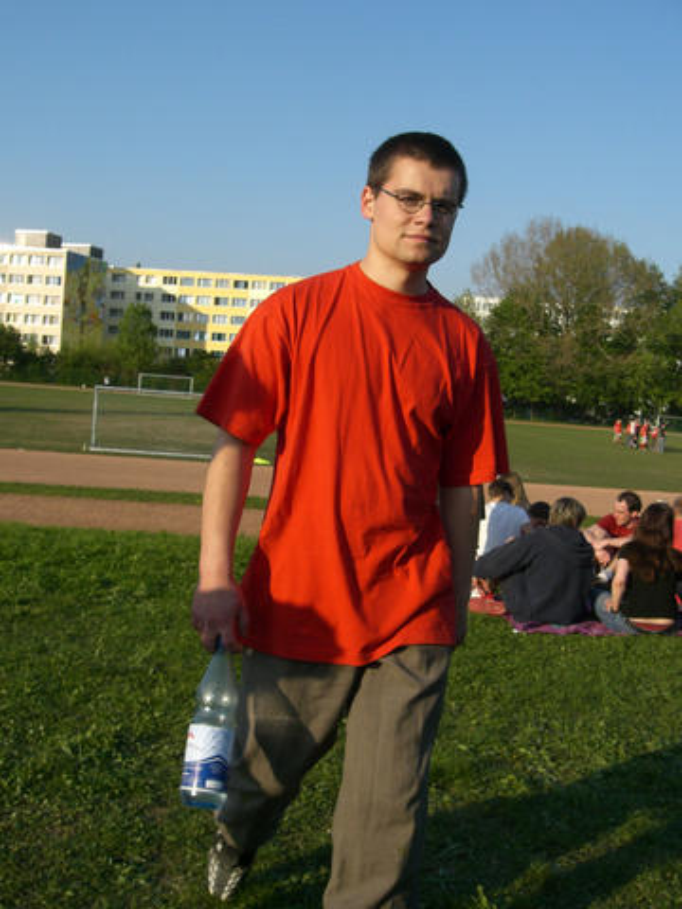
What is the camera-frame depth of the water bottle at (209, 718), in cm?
178.0
